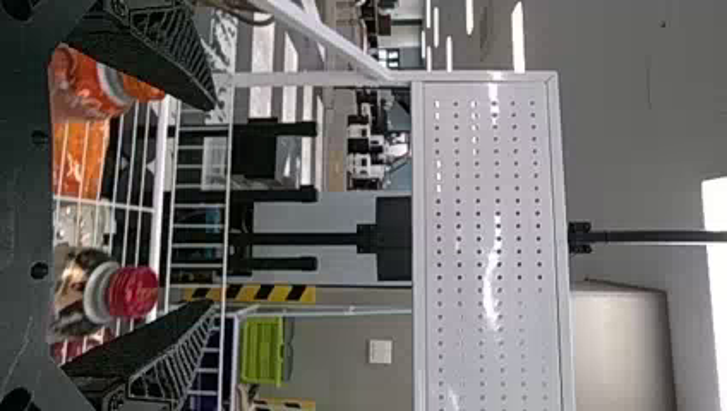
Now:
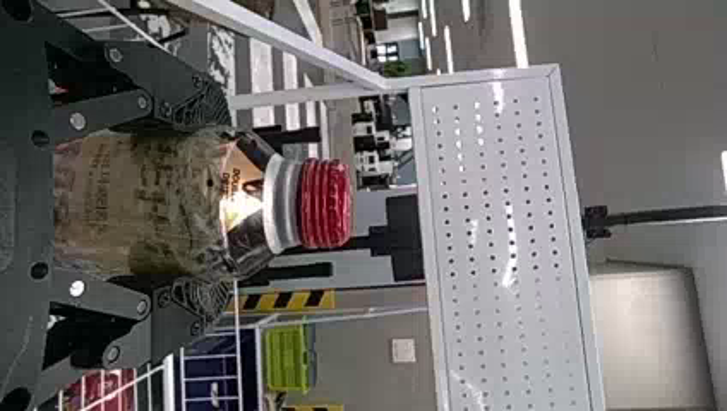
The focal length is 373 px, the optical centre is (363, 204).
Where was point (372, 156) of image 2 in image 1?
[365, 159]
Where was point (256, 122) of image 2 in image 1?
[252, 112]
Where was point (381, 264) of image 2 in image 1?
[366, 262]
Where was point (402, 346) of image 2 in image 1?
[379, 347]
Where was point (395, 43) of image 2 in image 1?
[396, 50]
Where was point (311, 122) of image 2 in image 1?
[307, 116]
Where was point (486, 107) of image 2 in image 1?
[484, 106]
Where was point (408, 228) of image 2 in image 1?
[396, 229]
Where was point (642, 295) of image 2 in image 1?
[615, 315]
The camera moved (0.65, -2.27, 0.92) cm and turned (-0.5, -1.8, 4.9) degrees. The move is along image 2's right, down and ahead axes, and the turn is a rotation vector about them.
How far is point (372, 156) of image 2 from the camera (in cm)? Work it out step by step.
Same point in image 1: (365, 159)
Lens distortion: small
With the camera's turn undone = (365, 159) rotated by (0.5, 1.8, -4.9) degrees = (373, 155)
Parallax in x = 373 - 372 = 1 px, too small to triangulate
Estimated depth ≈ 877.3 cm
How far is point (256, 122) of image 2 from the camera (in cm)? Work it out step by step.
Same point in image 1: (252, 112)
Lens distortion: small
With the camera's turn undone = (252, 112) rotated by (0.5, 1.8, -4.9) degrees = (257, 119)
Parallax in y = 119 - 122 = -3 px, too small to triangulate
Estimated depth ≈ 308.1 cm
